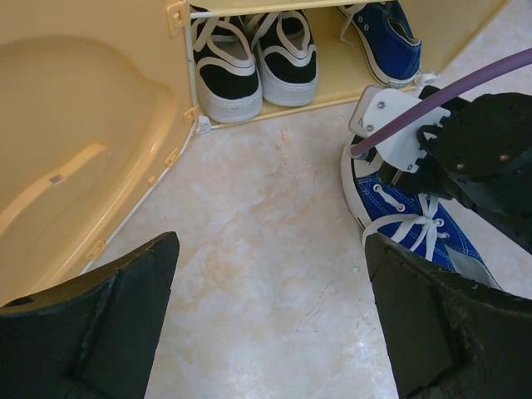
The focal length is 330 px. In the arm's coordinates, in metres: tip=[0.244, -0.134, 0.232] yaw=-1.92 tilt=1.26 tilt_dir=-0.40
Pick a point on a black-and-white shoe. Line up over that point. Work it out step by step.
Black-and-white shoe: pixel (283, 45)
Going straight down, the gripper lands at: (245, 293)
Offset right in the picture ≈ 0.029 m
Offset up in the picture ≈ 0.264 m
Picture right, in the arm's axes = (cos(yaw), sin(yaw)) = (cos(-1.92), sin(-1.92)) = (-0.342, -0.940)
Picture up, in the arm's axes = (-sin(yaw), cos(yaw)) = (0.940, -0.342)
Move = offset right × picture right + offset up × picture up = 0.029 × (-0.342, -0.940) + 0.264 × (0.940, -0.342) = (0.238, -0.118) m
Target = tip + move = (0.244, -0.134) + (0.238, -0.118) = (0.482, -0.252) m
Length of the move = √(0.238² + (-0.118)²) = 0.266 m
Lined up already (within 0.02 m)? 0.266 ≥ 0.02, so no
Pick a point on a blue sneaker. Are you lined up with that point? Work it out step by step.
Blue sneaker: pixel (392, 49)
Going straight down, the gripper lands at: (245, 293)
Offset right in the picture ≈ 0.177 m
Offset up in the picture ≈ 0.302 m
Picture right, in the arm's axes = (cos(yaw), sin(yaw)) = (cos(-1.92), sin(-1.92)) = (-0.342, -0.940)
Picture up, in the arm's axes = (-sin(yaw), cos(yaw)) = (0.940, -0.342)
Move = offset right × picture right + offset up × picture up = 0.177 × (-0.342, -0.940) + 0.302 × (0.940, -0.342) = (0.223, -0.270) m
Target = tip + move = (0.244, -0.134) + (0.223, -0.270) = (0.467, -0.404) m
Length of the move = √(0.223² + (-0.270)²) = 0.350 m
Lined up (within 0.02 m)? 0.350 ≥ 0.02, so no
